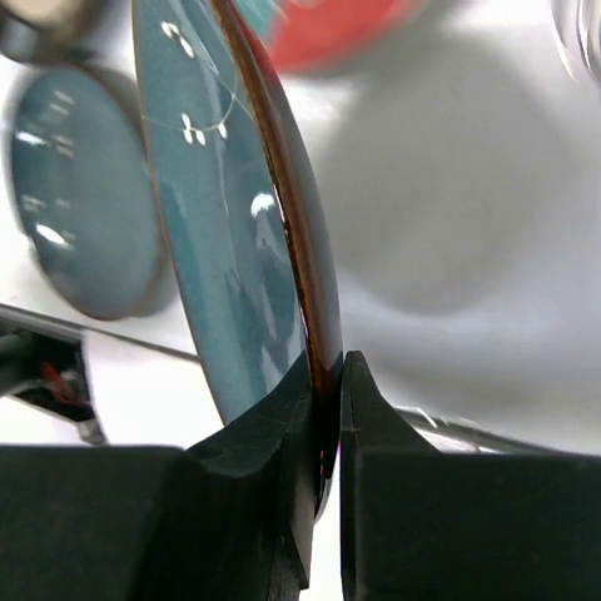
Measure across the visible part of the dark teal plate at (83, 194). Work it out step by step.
True size ~ 21.1 cm
Edges: (57, 67), (108, 320)
Size in the image = sqrt((108 - 57)**2 + (320 - 67)**2) = 258 px
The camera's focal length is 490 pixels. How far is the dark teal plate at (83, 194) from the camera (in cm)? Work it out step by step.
Depth = focal length * true size / size in the image = 490 * 21.1 / 258 = 40.1 cm
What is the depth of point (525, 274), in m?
0.264
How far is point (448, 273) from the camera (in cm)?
28.5
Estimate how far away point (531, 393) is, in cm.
28.0
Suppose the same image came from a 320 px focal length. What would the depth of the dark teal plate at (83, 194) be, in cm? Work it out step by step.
Depth = focal length * true size / size in the image = 320 * 21.1 / 258 = 26.2 cm
